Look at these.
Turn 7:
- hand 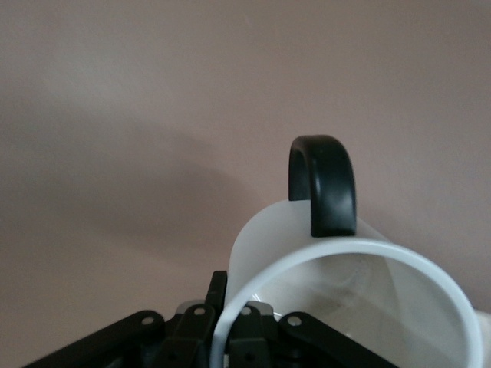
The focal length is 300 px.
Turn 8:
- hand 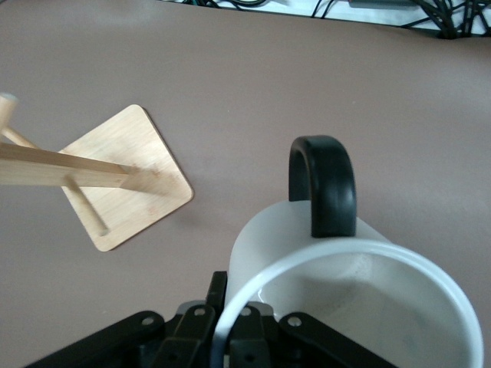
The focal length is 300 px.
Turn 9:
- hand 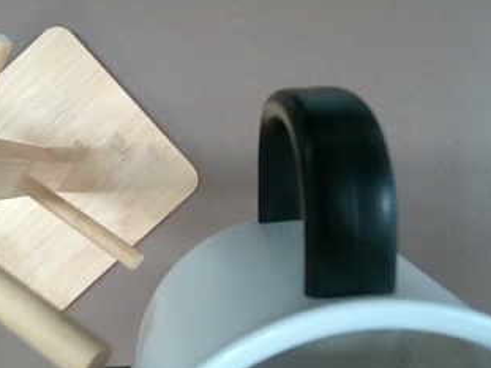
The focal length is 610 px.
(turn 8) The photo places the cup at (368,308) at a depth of 0.165 m.
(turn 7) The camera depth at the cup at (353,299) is 0.171 m.
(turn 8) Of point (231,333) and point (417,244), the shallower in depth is point (231,333).
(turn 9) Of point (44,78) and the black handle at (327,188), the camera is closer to the black handle at (327,188).
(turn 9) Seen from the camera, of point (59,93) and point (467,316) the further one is point (59,93).
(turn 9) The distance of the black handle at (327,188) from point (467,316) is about 0.031 m.
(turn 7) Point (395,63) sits 0.313 m from the camera.
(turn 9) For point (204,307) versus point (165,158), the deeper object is point (165,158).
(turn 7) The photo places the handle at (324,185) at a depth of 0.106 m.
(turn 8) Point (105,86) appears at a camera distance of 0.436 m.
